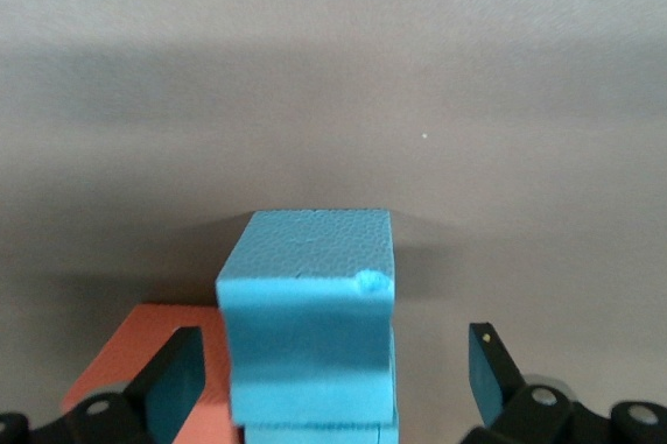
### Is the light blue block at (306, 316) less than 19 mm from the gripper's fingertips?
No

